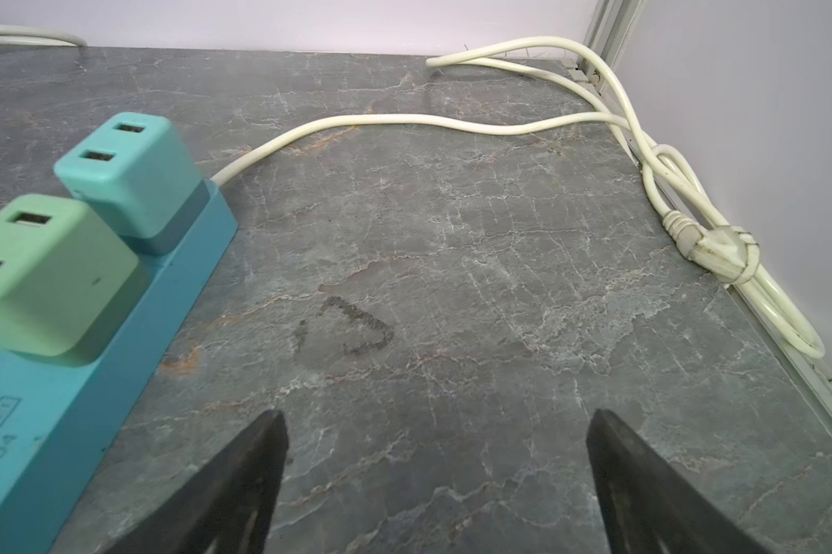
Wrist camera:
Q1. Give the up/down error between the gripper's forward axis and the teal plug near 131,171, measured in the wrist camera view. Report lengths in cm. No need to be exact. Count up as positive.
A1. 4

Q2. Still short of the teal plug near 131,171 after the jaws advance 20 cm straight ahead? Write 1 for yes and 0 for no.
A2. 0

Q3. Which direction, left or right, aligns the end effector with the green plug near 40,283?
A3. left

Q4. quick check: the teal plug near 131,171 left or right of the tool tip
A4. left

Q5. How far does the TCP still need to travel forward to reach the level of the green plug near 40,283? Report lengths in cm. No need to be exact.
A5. 3

